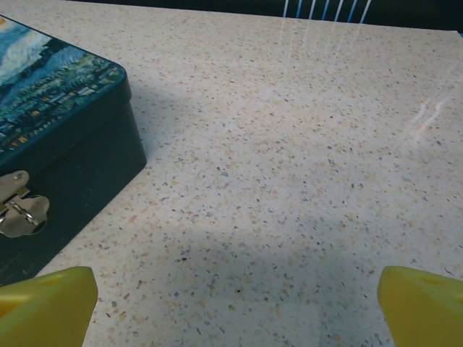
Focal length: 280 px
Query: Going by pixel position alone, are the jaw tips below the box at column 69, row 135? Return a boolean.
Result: True.
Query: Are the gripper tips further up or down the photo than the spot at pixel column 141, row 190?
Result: Down.
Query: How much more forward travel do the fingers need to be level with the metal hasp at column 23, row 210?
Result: Around 4.1 centimetres.
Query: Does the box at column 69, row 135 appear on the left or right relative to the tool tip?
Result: Left.
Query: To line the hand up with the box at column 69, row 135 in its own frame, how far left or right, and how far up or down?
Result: Left 8.0 centimetres; up 3.0 centimetres.
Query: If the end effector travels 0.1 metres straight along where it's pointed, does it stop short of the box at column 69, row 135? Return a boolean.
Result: False
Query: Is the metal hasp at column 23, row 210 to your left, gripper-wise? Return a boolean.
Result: True
